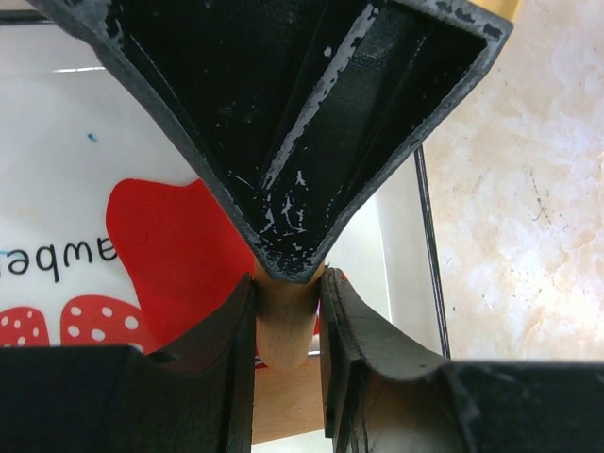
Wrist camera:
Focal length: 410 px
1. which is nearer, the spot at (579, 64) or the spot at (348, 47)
spot at (348, 47)
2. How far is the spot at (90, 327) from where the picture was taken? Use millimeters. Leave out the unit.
183
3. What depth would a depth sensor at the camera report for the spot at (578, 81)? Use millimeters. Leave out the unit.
252
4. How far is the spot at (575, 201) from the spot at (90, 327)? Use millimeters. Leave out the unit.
278
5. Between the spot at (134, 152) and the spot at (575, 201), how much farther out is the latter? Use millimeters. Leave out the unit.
60
